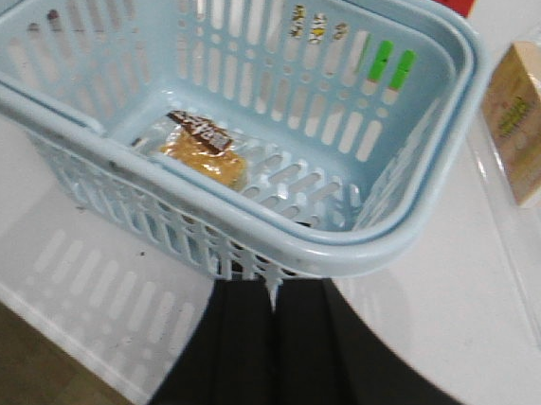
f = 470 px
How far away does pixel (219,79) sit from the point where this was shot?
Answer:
0.464 meters.
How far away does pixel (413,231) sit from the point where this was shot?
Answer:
0.229 meters.
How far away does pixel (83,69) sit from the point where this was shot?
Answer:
0.392 meters.
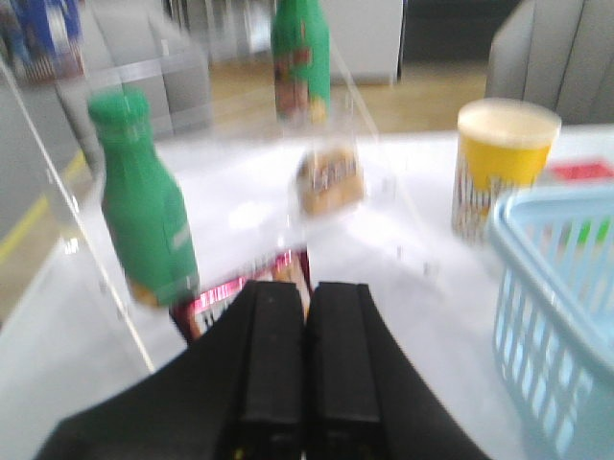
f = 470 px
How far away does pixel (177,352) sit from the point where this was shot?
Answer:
0.531 meters.
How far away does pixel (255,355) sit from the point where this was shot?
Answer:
0.085 meters.
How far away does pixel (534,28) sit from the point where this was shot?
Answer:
1.575 meters.
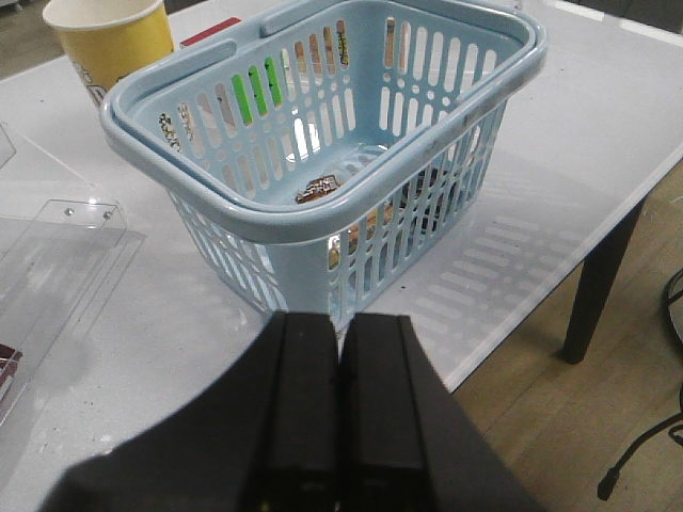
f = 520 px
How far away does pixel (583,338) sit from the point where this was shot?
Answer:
1.176 meters.
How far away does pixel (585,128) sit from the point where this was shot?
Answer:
0.631 meters.
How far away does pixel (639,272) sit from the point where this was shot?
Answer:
1.426 meters.
